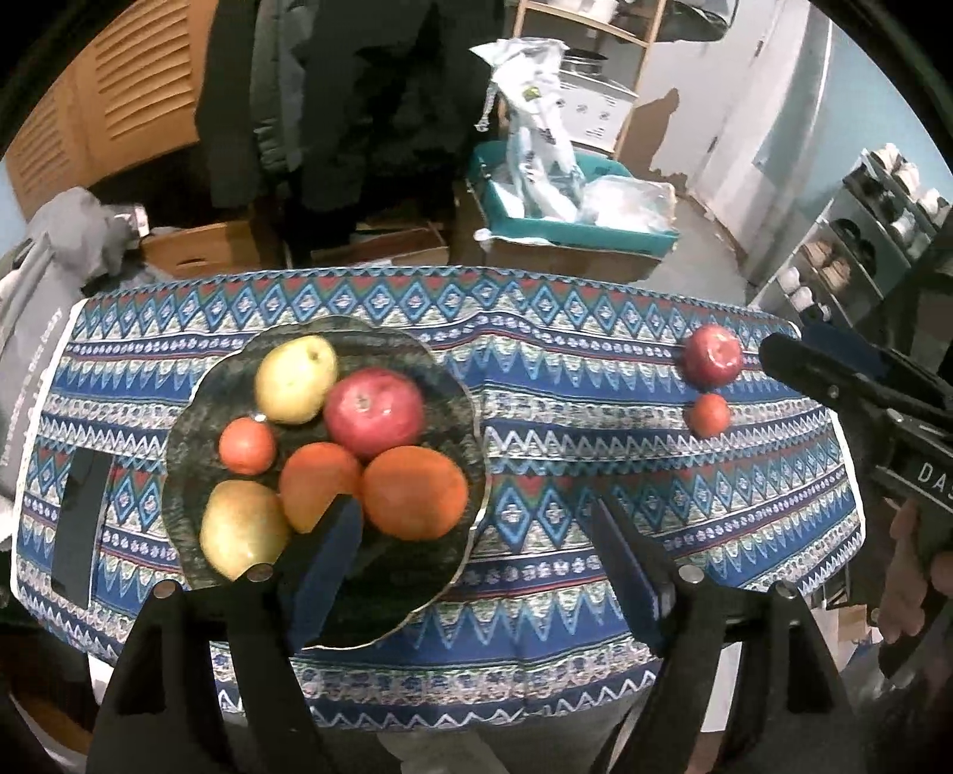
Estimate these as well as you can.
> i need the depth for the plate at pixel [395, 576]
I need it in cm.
22.1
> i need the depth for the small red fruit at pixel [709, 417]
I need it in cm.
31.4
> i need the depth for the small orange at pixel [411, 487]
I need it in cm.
19.9
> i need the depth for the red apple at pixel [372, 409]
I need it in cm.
22.7
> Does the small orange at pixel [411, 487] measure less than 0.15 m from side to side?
Yes.
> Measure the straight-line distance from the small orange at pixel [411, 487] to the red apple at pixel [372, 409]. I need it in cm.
5.9
